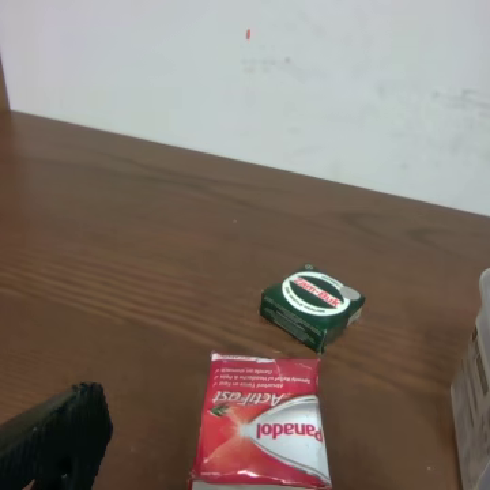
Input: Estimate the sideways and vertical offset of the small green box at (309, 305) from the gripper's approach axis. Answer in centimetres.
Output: 0.1 cm right, then 12.0 cm down
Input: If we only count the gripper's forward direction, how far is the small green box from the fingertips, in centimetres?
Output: 21.7 cm
